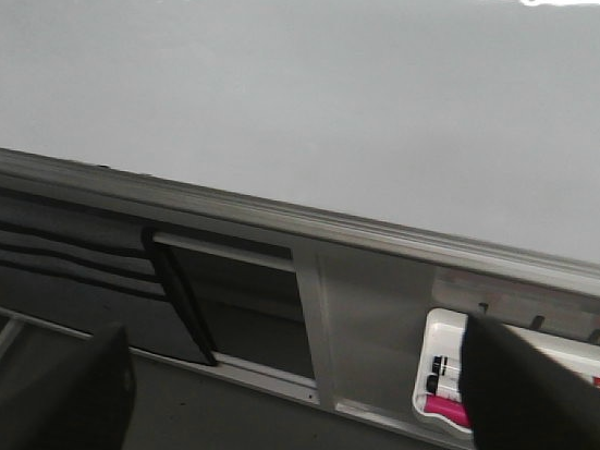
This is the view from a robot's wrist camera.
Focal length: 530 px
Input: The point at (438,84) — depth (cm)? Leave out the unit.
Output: 28.1
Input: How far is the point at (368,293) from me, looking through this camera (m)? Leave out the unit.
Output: 0.440
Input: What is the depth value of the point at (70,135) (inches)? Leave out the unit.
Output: 14.5
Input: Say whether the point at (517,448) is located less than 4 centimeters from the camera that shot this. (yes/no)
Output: No
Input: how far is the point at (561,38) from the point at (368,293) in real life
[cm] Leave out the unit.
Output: 24.4
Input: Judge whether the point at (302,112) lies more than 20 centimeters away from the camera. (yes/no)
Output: Yes
